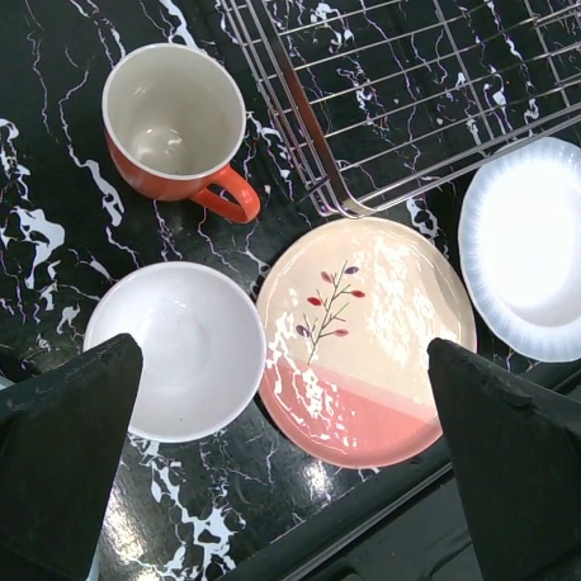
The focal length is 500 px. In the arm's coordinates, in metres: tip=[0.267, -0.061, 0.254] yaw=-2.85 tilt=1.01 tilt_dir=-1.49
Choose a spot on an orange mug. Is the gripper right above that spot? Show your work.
Orange mug: at (173, 108)
Spot straight below the gripper: (189, 339)
Offset right in the picture ≈ -0.020 m
Offset up in the picture ≈ 0.162 m
Picture right, in the arm's axes = (cos(yaw), sin(yaw)) = (cos(-2.85), sin(-2.85)) = (-0.958, -0.287)
Picture up, in the arm's axes = (-sin(yaw), cos(yaw)) = (0.287, -0.958)
Move = offset right × picture right + offset up × picture up = -0.020 × (-0.958, -0.287) + 0.162 × (0.287, -0.958) = (0.066, -0.149) m
New position = tip + move = (0.267, -0.061) + (0.066, -0.149) = (0.333, -0.210) m
Length of the move = √(0.066² + (-0.149)²) = 0.163 m
Lined up (within 0.02 m)? 0.163 ≥ 0.02, so no
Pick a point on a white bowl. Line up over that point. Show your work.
White bowl: at (193, 321)
Spot straight below the gripper: (189, 339)
Offset right in the picture ≈ 0.002 m
Offset up in the picture ≈ 0.014 m
Picture right, in the arm's axes = (cos(yaw), sin(yaw)) = (cos(-2.85), sin(-2.85)) = (-0.958, -0.287)
Picture up, in the arm's axes = (-sin(yaw), cos(yaw)) = (0.287, -0.958)
Move = offset right × picture right + offset up × picture up = 0.002 × (-0.958, -0.287) + 0.014 × (0.287, -0.958) = (0.002, -0.014) m
New position = tip + move = (0.267, -0.061) + (0.002, -0.014) = (0.269, -0.075) m
Length of the move = √(0.002² + (-0.014)²) = 0.014 m
Lined up before moving (within 0.02 m)? 0.014 < 0.02, so yes
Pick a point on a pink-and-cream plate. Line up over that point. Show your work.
Pink-and-cream plate: at (354, 302)
Spot straight below the gripper: (189, 339)
Offset right in the picture ≈ 0.138 m
Offset up in the picture ≈ 0.033 m
Picture right, in the arm's axes = (cos(yaw), sin(yaw)) = (cos(-2.85), sin(-2.85)) = (-0.958, -0.287)
Picture up, in the arm's axes = (-sin(yaw), cos(yaw)) = (0.287, -0.958)
Move = offset right × picture right + offset up × picture up = 0.138 × (-0.958, -0.287) + 0.033 × (0.287, -0.958) = (-0.123, -0.071) m
New position = tip + move = (0.267, -0.061) + (-0.123, -0.071) = (0.144, -0.132) m
Length of the move = √((-0.123)² + (-0.071)²) = 0.142 m
Lined up before moving (within 0.02 m)? 0.142 ≥ 0.02, so no
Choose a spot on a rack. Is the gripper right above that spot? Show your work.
Rack: at (396, 79)
Spot straight below the gripper: (189, 339)
Offset right in the picture ≈ 0.183 m
Offset up in the picture ≈ 0.242 m
Picture right, in the arm's axes = (cos(yaw), sin(yaw)) = (cos(-2.85), sin(-2.85)) = (-0.958, -0.287)
Picture up, in the arm's axes = (-sin(yaw), cos(yaw)) = (0.287, -0.958)
Move = offset right × picture right + offset up × picture up = 0.183 × (-0.958, -0.287) + 0.242 × (0.287, -0.958) = (-0.106, -0.284) m
New position = tip + move = (0.267, -0.061) + (-0.106, -0.284) = (0.161, -0.345) m
Length of the move = √((-0.106)² + (-0.284)²) = 0.303 m
Lined up (within 0.02 m)? 0.303 ≥ 0.02, so no
